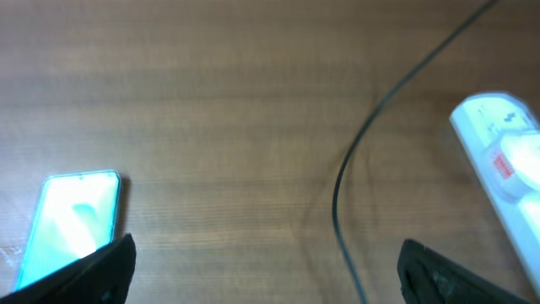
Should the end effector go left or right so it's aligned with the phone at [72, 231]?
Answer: left
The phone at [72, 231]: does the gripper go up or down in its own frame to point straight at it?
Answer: down
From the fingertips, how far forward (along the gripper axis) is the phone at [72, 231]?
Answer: 4.0 inches
